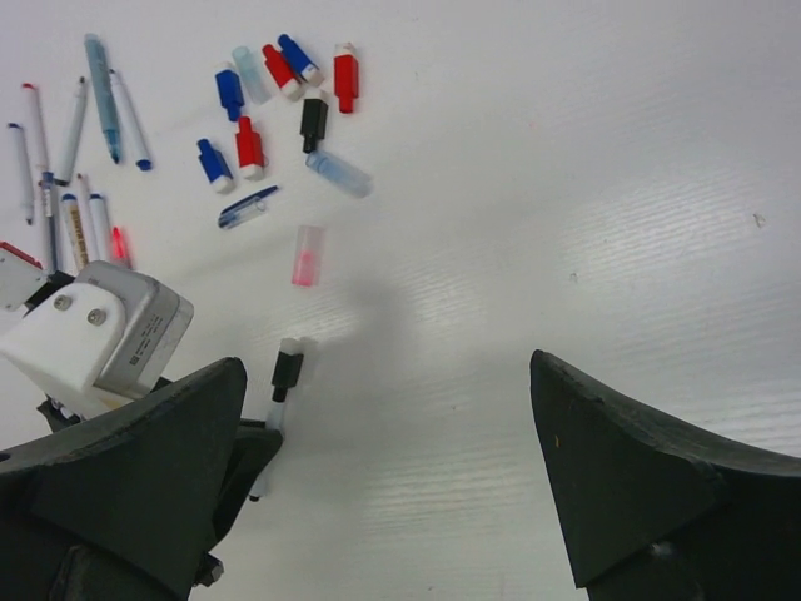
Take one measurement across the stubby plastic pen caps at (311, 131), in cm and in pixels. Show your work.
Actual size ≈ 3.5 cm
Opposite edges: (309, 153), (316, 97)
Size in pixels = √((316 − 309)² + (153 − 97)²) = 56 px
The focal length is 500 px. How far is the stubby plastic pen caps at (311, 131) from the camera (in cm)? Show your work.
Depth = focal length × actual size ÷ size in pixels = 500 × 3.5 ÷ 56 = 31.2 cm
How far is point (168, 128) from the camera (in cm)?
36.2
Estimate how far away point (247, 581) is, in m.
0.331
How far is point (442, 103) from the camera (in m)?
0.296
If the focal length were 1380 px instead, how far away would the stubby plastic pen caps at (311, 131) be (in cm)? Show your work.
Depth = focal length × actual size ÷ size in pixels = 1380 × 3.5 ÷ 56 = 86.2 cm
